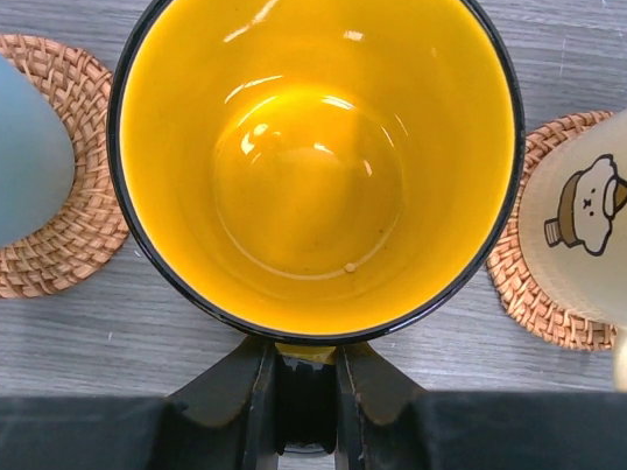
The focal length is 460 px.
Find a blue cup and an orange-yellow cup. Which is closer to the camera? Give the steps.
Blue cup: at (9, 151), depth ≈ 12.9 cm
Orange-yellow cup: at (315, 140), depth ≈ 15.9 cm
Comparison: 12.9 < 15.9
Answer: blue cup
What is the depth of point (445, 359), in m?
0.19
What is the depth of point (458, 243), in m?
0.10
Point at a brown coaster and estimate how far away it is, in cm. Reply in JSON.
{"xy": [84, 233], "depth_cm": 18.2}
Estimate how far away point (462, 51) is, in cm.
10.6
